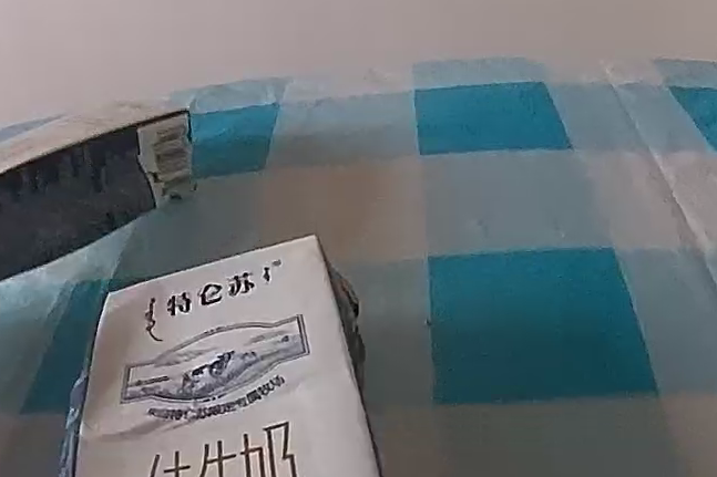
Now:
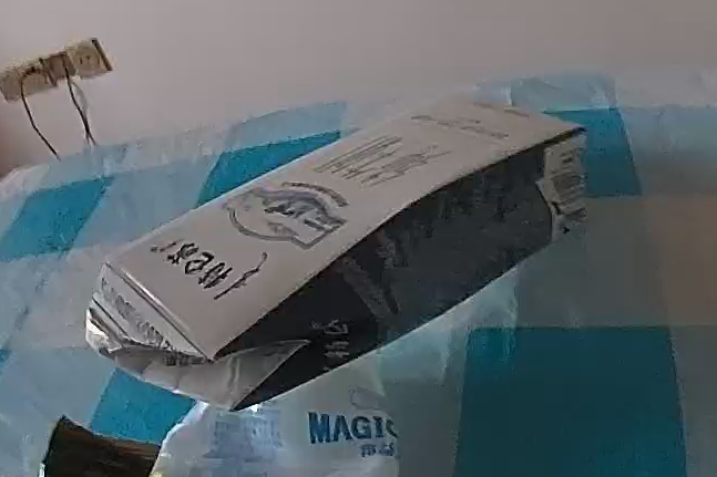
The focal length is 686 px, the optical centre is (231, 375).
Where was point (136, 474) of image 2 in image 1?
out of view
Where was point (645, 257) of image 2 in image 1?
[242, 218]
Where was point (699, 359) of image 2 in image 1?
hidden
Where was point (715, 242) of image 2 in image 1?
[312, 202]
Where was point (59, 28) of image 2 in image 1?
out of view
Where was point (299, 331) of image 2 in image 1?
out of view
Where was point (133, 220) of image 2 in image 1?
out of view
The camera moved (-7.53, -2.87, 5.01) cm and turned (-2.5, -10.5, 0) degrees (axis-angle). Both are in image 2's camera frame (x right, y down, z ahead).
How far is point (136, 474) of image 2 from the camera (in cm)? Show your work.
Match in image 1: out of view, so can't triangulate
Depth by eye ≈ 18.2 cm
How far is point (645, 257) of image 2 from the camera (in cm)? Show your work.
Match in image 1: (242, 218)
Lens distortion: too large to triangulate
Depth by eye ≈ 17.1 cm
